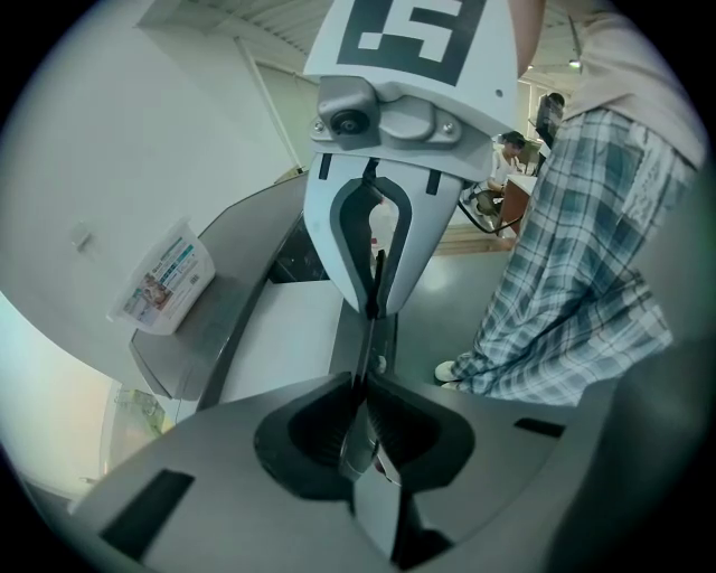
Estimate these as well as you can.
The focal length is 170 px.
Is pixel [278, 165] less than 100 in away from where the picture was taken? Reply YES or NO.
YES.

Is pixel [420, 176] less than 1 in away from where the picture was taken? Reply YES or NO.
NO.

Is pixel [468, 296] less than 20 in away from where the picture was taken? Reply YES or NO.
NO.

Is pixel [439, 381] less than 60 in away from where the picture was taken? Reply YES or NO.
YES.

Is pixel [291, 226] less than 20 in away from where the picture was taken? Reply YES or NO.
YES.

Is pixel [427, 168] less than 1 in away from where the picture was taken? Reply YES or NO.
NO.

